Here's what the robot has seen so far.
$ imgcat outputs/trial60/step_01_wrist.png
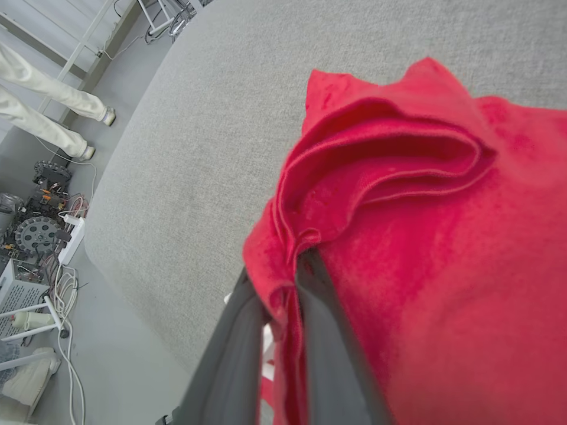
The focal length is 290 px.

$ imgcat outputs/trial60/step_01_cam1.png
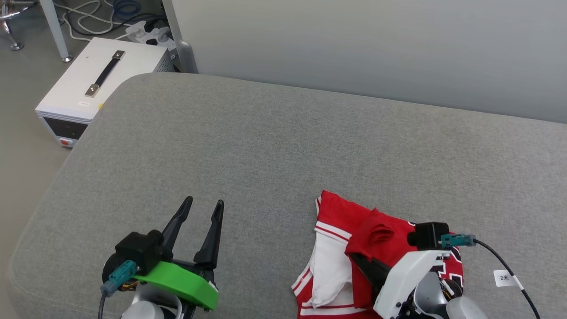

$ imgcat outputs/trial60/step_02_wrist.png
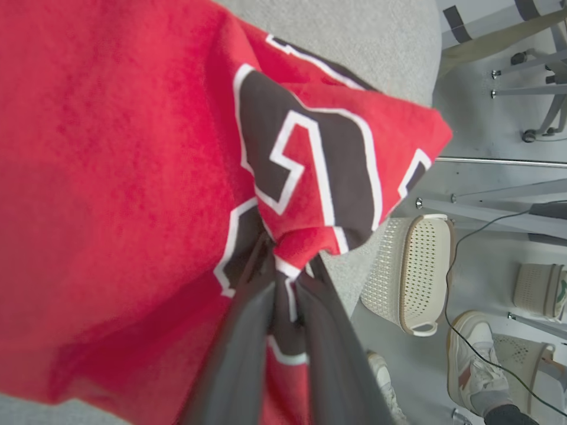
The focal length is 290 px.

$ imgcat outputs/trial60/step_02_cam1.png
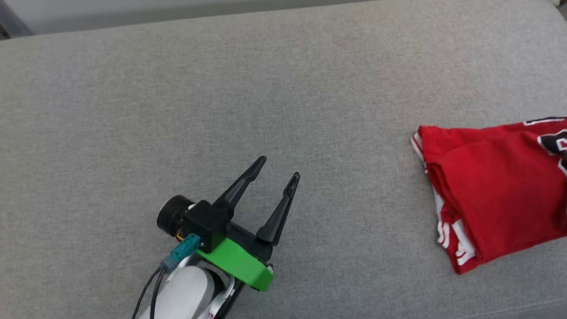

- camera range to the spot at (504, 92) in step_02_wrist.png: 140 centimetres
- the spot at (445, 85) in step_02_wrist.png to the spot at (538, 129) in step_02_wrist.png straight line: 103 centimetres
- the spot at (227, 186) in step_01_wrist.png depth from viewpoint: 24 centimetres
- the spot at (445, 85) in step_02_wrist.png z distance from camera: 112 centimetres
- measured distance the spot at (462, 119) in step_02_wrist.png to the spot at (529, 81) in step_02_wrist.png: 77 centimetres
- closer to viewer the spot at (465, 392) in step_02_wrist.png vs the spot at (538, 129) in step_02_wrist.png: the spot at (465, 392) in step_02_wrist.png
